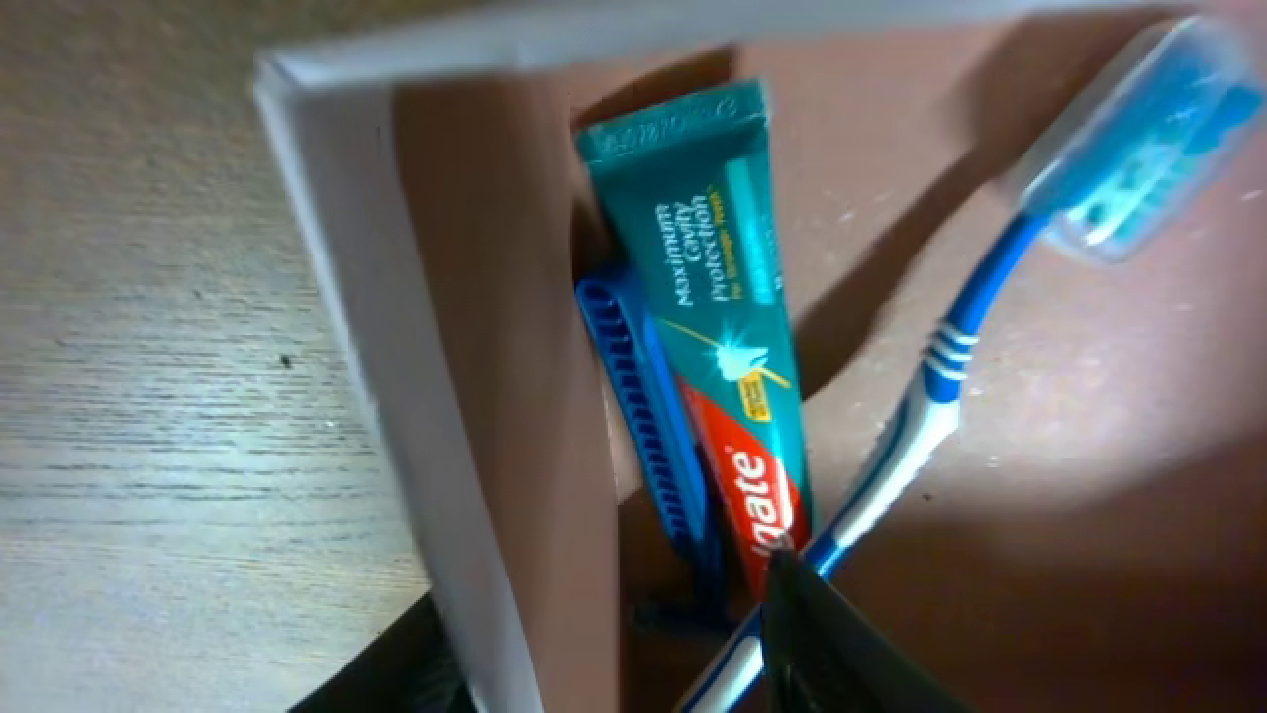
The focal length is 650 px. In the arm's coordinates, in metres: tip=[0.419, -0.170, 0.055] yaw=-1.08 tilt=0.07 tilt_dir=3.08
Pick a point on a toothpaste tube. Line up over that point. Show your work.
Toothpaste tube: pixel (676, 157)
Where the gripper would land: (640, 401)
Error right in the picture ≈ 0.006 m
Error up in the picture ≈ 0.051 m
Picture right, in the arm's axes = (cos(yaw), sin(yaw)) = (cos(-1.08), sin(-1.08)) = (0.471, -0.882)
Picture up, in the arm's axes = (-sin(yaw), cos(yaw)) = (0.882, 0.471)
Move = error right · picture right + error up · picture up = 0.006 · (0.471, -0.882) + 0.051 · (0.882, 0.471) = (0.048, 0.019) m
Target = tip + move = (0.419, -0.170) + (0.048, 0.019) = (0.467, -0.151) m
Distance to move = √(0.048² + 0.019²) = 0.052 m
Lined up before moving (within 0.02 m)? 0.052 ≥ 0.02, so no
